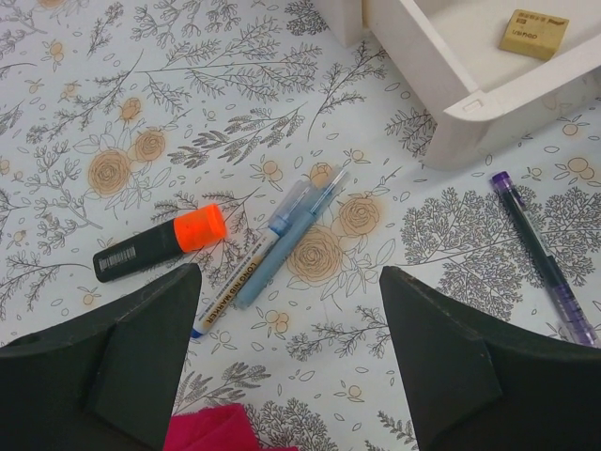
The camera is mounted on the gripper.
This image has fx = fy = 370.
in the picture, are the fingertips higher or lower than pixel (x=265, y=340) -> higher
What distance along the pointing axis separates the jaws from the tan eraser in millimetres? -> roughly 159mm
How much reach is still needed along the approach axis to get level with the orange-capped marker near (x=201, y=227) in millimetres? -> roughly 84mm
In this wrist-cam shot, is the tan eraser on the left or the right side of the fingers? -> right
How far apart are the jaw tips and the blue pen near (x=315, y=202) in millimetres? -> roughly 110mm
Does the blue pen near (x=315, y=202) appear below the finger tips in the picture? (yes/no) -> no
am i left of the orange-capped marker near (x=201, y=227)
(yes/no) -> no
